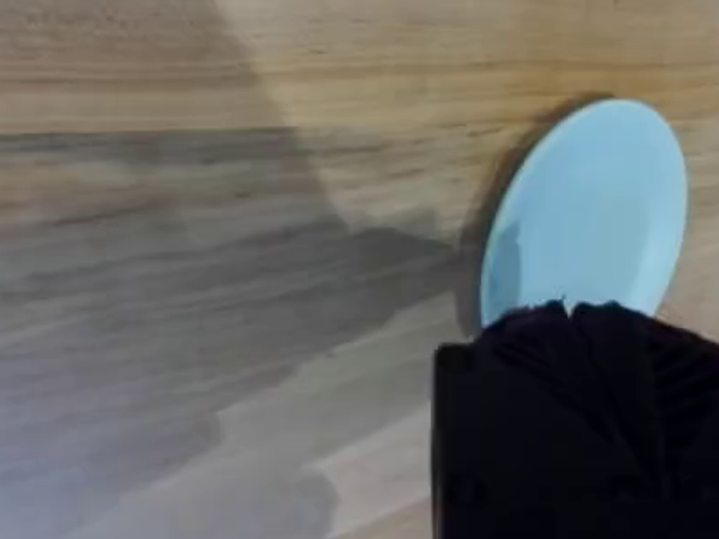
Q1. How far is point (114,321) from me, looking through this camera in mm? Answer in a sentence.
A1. It's about 162 millimeters away.

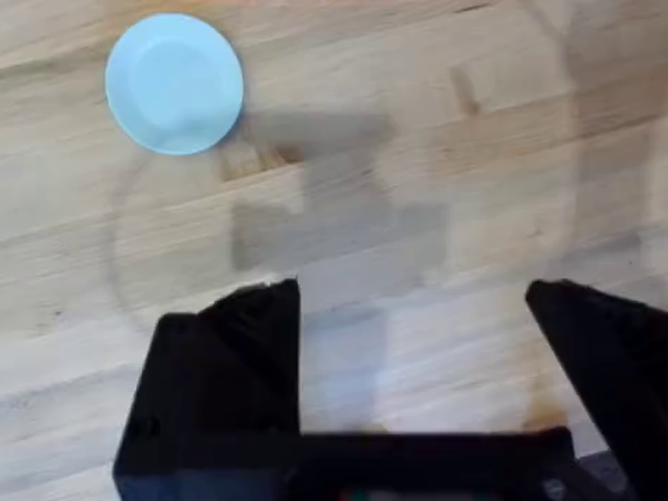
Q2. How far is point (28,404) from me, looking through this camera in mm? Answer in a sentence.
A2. It's about 450 millimeters away.

